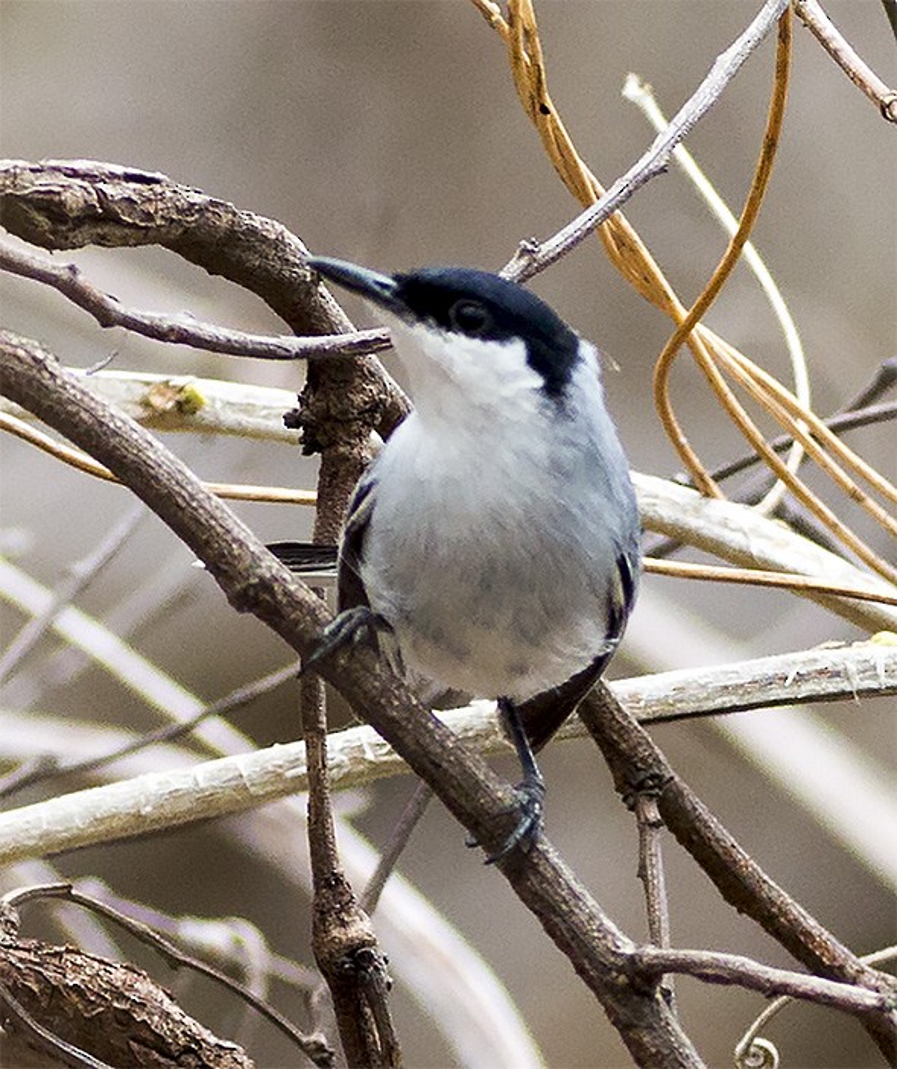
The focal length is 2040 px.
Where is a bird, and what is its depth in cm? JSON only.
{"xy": [490, 508], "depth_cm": 22.8}
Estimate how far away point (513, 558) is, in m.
0.230
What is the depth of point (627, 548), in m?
0.242
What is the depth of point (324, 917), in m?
0.217
